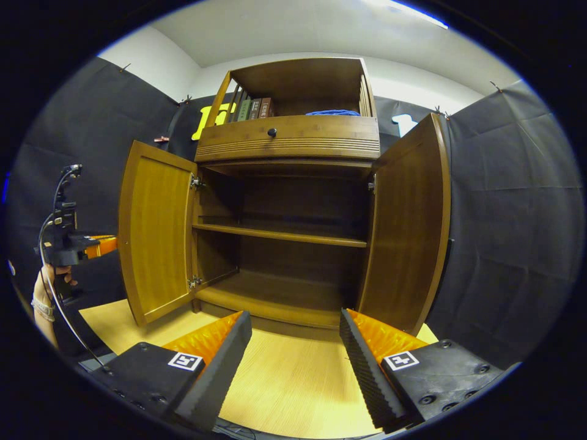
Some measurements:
please estimate depth for the shoe cabinet at (293, 146)
Reply in plain English.
It's roughly 48.1 cm from the lens.

Report the depth value at the surface at (271, 194). Reply in plain English.
I'd say 87.2 cm.

Which object, the surface at (296, 152) or the surface at (275, 172), has more distance to the camera? Reply in plain English.
the surface at (275, 172)

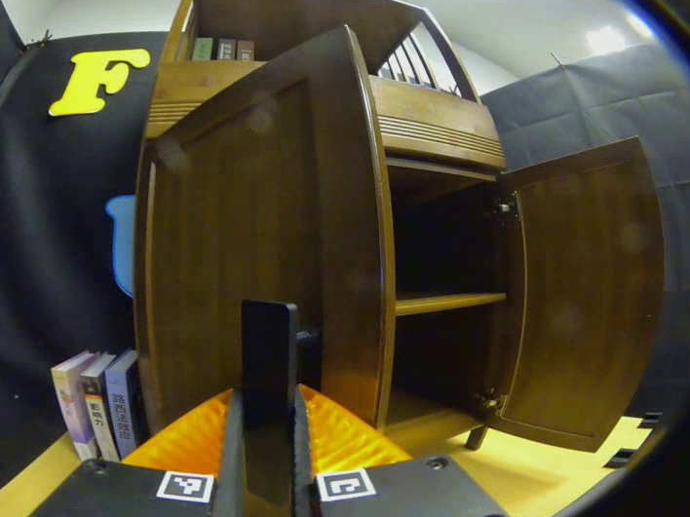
please estimate depth for the black handle at (267, 361)
Reply in plain English.
It's roughly 12.1 cm from the lens.

Report the depth value at the surface at (16, 159). Reply in plain English.
I'd say 43.2 cm.

Which object, the surface at (325, 447) or the surface at (82, 318), has more distance to the camera? Reply in plain English.
the surface at (82, 318)

